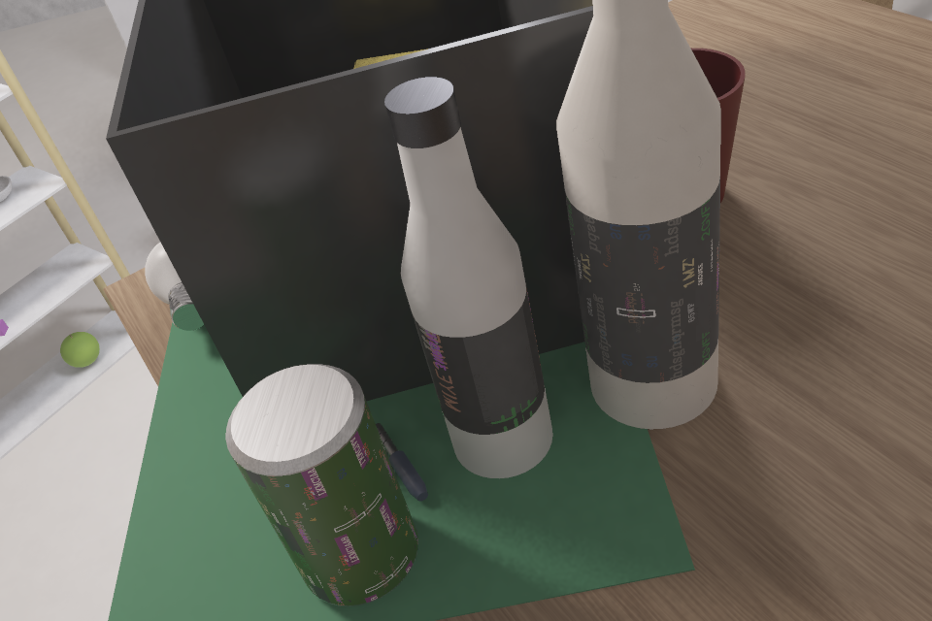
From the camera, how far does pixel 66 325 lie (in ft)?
7.211

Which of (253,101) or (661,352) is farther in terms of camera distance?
(661,352)

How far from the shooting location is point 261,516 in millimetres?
519

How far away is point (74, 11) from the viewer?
3841mm

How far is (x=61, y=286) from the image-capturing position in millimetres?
1935

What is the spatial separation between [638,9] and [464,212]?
114mm

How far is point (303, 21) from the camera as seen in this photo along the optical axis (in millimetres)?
785

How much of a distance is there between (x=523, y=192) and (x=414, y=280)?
4.03 inches

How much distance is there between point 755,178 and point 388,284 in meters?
0.318

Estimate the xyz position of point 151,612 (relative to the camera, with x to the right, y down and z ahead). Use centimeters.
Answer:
(-17.2, 16.6, 48.4)

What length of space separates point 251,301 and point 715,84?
0.363 m

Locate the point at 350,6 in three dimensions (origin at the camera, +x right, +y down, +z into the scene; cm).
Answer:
(-10.2, -27.0, 78.4)

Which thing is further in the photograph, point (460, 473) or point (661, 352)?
point (460, 473)

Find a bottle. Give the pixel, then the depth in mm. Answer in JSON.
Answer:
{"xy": [467, 292], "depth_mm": 414}

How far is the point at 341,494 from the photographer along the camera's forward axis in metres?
0.403

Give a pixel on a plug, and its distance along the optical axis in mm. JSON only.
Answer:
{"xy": [403, 467], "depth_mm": 513}

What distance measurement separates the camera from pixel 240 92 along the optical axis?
81.6 cm

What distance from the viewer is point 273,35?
78.8 centimetres

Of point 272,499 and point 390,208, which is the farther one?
point 390,208
